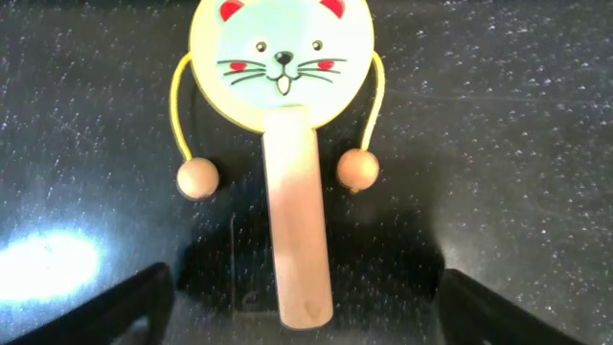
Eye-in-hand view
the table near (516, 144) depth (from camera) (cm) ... 9.4
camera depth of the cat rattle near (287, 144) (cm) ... 8.1
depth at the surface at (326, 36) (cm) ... 7.9
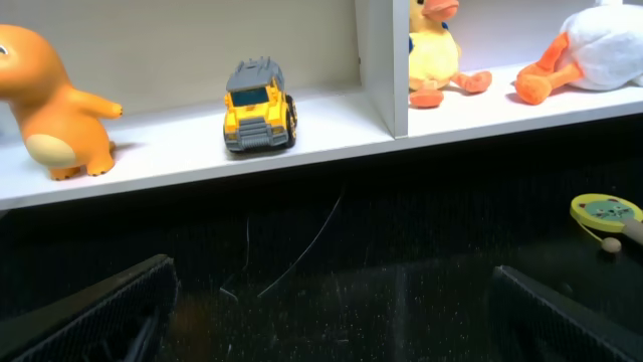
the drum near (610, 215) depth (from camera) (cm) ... 28.1
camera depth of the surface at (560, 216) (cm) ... 31.0
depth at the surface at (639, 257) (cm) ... 26.0
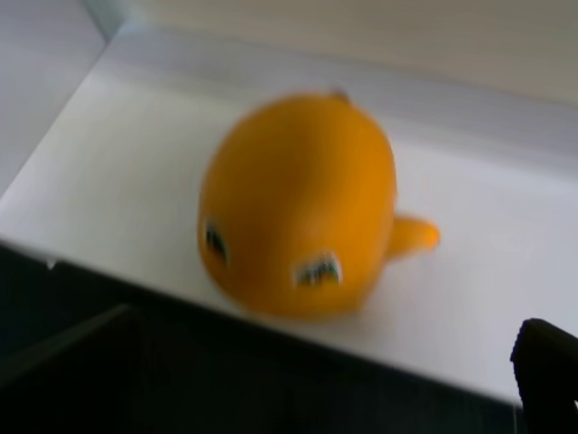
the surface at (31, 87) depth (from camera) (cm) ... 27.6
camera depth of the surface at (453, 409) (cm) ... 25.2
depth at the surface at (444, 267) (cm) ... 22.0
